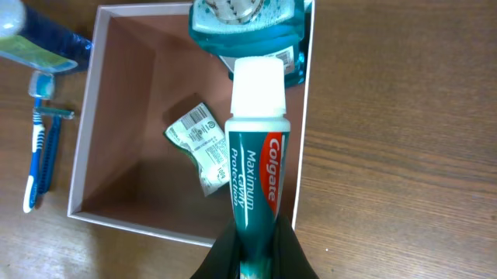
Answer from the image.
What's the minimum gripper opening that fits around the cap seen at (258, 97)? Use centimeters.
1.5
